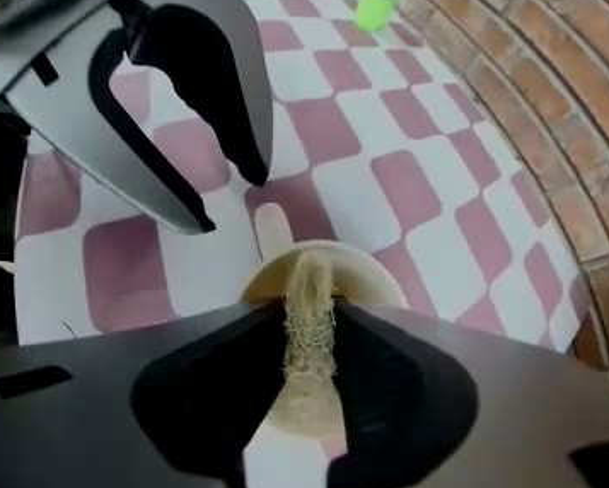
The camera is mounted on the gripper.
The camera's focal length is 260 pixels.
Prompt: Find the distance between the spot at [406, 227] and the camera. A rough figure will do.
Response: approx. 0.25 metres

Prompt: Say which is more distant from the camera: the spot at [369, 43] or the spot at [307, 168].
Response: the spot at [369, 43]

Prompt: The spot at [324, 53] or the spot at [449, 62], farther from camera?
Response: the spot at [449, 62]

